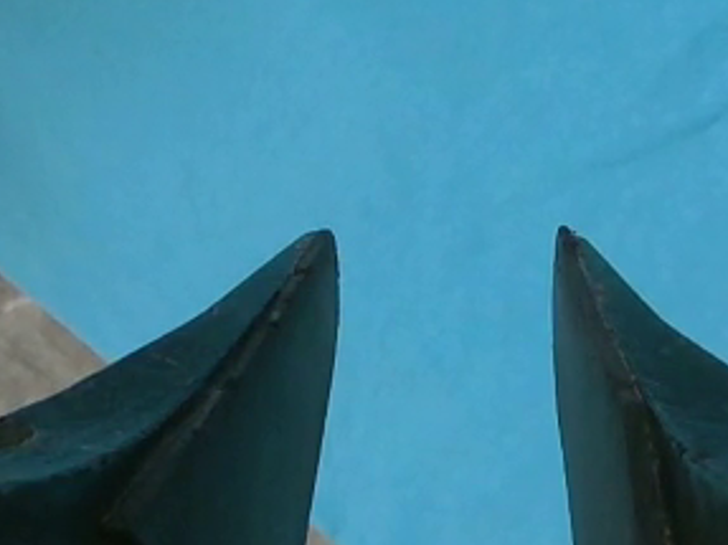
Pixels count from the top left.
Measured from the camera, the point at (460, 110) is 30.7 cm away.
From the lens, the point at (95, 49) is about 36.2 cm away.
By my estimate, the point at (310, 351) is 13.4 cm from the camera.
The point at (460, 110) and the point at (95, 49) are 14.0 cm apart.
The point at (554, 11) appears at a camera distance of 28.9 cm.
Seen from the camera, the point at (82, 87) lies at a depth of 36.6 cm.
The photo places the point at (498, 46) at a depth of 29.8 cm.
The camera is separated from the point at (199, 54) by 34.4 cm.
